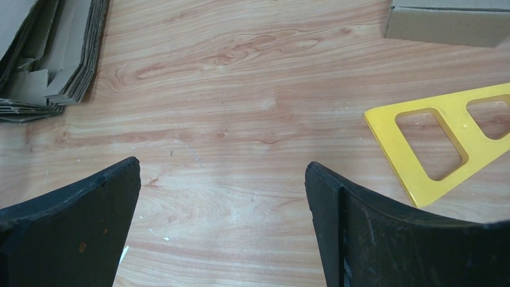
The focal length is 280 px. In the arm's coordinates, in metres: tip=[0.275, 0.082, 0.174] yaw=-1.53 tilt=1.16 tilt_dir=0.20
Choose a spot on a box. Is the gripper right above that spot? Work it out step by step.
Box: pixel (450, 10)
Where the gripper would land: (284, 183)
Offset right in the picture ≈ 0.155 m
Offset up in the picture ≈ 0.132 m
Picture right, in the arm's axes = (cos(yaw), sin(yaw)) = (cos(-1.53), sin(-1.53)) = (0.041, -0.999)
Picture up, in the arm's axes = (-sin(yaw), cos(yaw)) = (0.999, 0.041)
Move = offset right * picture right + offset up * picture up = 0.155 * (0.041, -0.999) + 0.132 * (0.999, 0.041) = (0.138, -0.149) m
Target = tip + move = (0.275, 0.082) + (0.138, -0.149) = (0.413, -0.067) m
Distance to move = sqrt(0.138^2 + (-0.149)^2) = 0.203 m
Lined up (within 0.02 m)? 0.203 >= 0.02, so no
